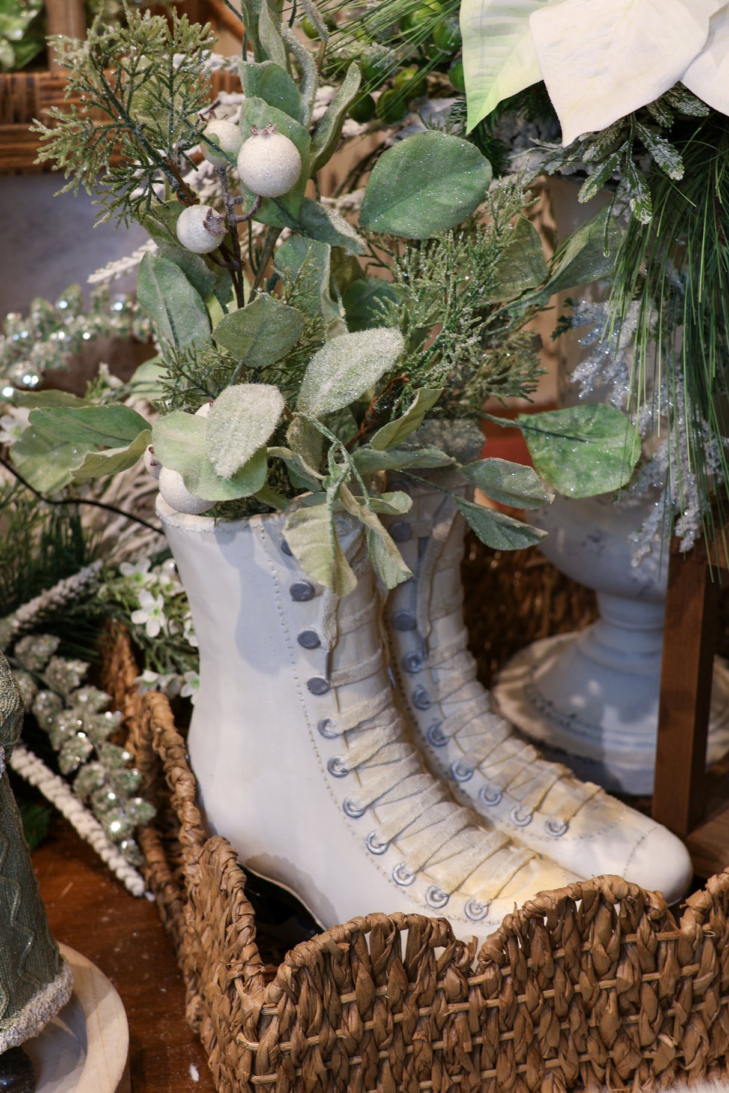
> Estimate the depth separation of the white ice skate boot near <325, 741> relative to the white glitter berry near <269, 163>. Measure in cm.
10 cm
> Which is farther out, point <684, 595> or point <53, 320>?
Point <53, 320>
> What's the depth to point <717, 852>, in cm?
80 cm
> Find the depth of point <606, 569>. Measure in cm.
86 cm
> what's the real distance the white glitter berry near <269, 163> to the white ice skate boot near <325, 741>
Measure in cm.
26 cm
